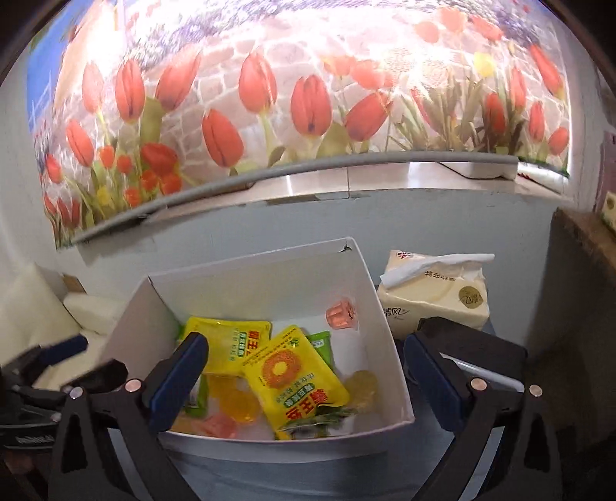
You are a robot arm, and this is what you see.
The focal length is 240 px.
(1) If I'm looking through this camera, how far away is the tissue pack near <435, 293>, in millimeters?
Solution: 224 mm.
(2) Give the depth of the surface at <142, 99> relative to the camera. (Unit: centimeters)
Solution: 25.9 cm.
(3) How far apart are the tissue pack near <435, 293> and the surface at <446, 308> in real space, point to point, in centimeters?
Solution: 2.1 cm.
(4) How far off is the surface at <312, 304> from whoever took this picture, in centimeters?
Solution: 31.4 cm.
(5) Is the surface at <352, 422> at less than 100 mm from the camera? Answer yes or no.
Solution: No.
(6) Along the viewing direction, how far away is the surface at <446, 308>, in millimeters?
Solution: 210 mm.
